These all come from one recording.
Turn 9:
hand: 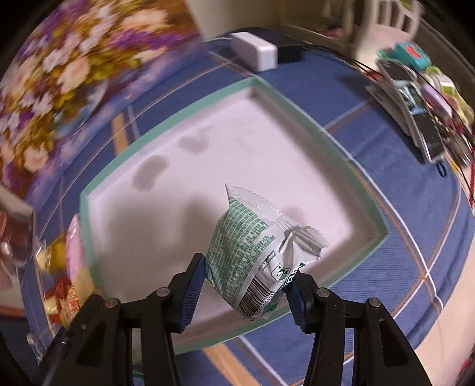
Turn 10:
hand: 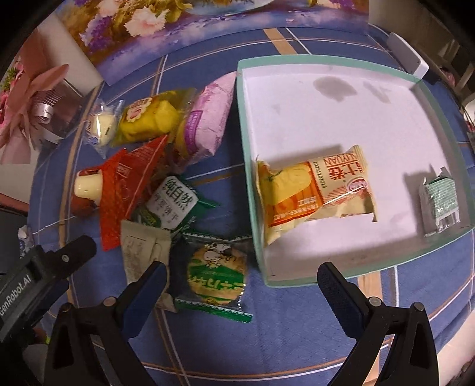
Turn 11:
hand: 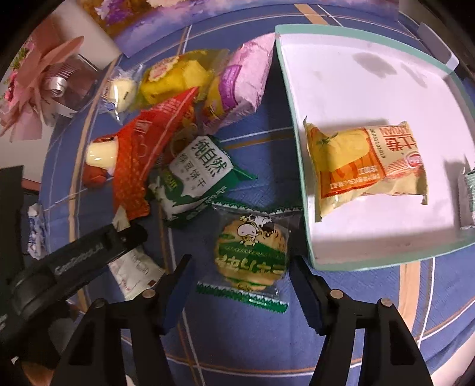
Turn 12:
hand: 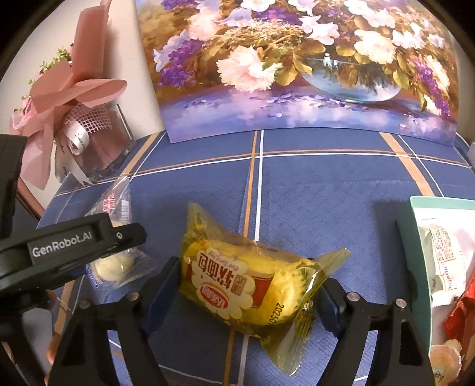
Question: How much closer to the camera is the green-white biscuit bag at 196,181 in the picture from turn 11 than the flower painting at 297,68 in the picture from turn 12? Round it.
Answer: 6 cm

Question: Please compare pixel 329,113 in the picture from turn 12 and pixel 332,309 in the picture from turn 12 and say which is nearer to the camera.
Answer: pixel 332,309 in the picture from turn 12

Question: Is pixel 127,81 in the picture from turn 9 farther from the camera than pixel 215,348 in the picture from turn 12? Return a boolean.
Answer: true

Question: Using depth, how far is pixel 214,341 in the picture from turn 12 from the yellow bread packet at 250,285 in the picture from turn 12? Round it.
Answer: about 6 cm

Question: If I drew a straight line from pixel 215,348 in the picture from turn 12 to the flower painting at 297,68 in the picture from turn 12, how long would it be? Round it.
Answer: about 31 cm

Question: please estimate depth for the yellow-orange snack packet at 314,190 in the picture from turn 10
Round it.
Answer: about 11 cm

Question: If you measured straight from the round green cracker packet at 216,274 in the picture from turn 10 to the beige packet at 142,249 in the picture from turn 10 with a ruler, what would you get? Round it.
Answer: about 7 cm

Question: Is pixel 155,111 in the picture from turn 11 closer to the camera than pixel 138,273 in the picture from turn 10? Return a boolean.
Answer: true

